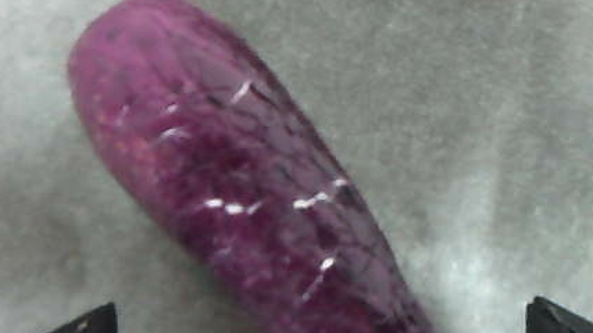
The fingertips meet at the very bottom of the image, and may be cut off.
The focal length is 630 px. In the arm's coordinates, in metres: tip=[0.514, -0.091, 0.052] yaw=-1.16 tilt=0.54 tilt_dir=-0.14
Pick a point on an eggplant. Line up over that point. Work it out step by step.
Eggplant: pixel (274, 249)
Spot straight below the gripper: (324, 321)
Offset right in the image ~ -0.013 m
Offset up in the image ~ 0.015 m
Image right, in the arm's axes = (cos(yaw), sin(yaw)) = (cos(-1.16), sin(-1.16)) = (0.399, -0.917)
Image up, in the arm's axes = (-sin(yaw), cos(yaw)) = (0.917, 0.399)
Move = offset right * image right + offset up * image up = -0.013 * (0.399, -0.917) + 0.015 * (0.917, 0.399) = (0.009, 0.018) m
Target = tip + move = (0.514, -0.091) + (0.009, 0.018) = (0.523, -0.073) m
Length of the move = sqrt(0.009**2 + 0.018**2) = 0.02012 m
Already lined up (within 0.02 m)? 0.02012 >= 0.02, so no
